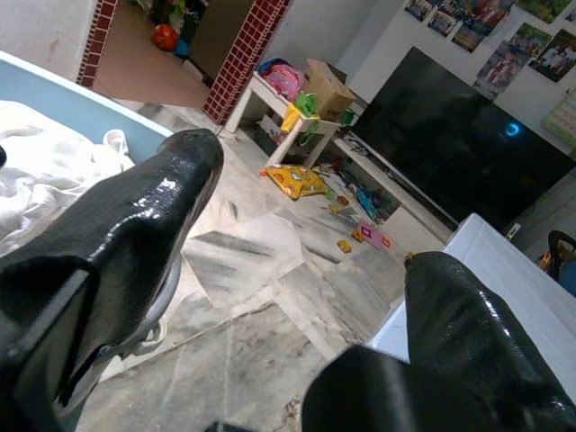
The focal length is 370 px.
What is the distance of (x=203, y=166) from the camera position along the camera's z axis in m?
0.08

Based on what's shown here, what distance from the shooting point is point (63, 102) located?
0.47 metres

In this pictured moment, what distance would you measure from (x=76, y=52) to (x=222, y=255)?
0.84 m

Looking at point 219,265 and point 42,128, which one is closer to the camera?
point 42,128

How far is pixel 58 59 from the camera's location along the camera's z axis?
1.21 meters

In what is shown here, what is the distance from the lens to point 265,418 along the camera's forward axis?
0.90m

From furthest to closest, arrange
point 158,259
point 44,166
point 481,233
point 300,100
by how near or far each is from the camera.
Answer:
point 300,100, point 481,233, point 44,166, point 158,259

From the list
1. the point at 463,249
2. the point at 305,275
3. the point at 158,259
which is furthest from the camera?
the point at 305,275

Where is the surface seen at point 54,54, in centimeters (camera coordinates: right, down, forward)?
(-74.9, -51.2, 119.0)

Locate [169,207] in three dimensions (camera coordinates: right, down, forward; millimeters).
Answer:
(-20, -1, 64)

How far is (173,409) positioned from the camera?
81.2 centimetres

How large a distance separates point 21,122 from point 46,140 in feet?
0.10

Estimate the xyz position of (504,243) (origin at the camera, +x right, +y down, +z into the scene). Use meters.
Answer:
(0.492, 0.070, 0.819)

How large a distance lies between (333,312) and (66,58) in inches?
49.86

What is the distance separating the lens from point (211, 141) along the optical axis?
9.3 cm

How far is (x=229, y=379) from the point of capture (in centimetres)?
92.7

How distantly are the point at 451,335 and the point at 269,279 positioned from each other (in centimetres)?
122.7

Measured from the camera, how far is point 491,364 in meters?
0.07

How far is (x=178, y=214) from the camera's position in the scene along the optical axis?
6.5 cm

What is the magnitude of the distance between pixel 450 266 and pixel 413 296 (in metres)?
0.01

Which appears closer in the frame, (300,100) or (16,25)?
(16,25)

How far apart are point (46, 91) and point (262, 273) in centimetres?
92.9
